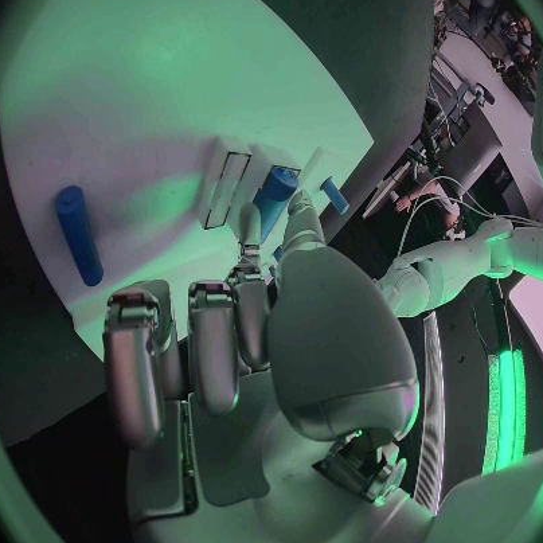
### Locate a blue cylinder with one point.
274,199

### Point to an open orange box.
I don't see any open orange box in this image.

### Please report the distance between the lens and the surface at 375,132. Tell me briefly.
Its depth is about 22.5 cm.

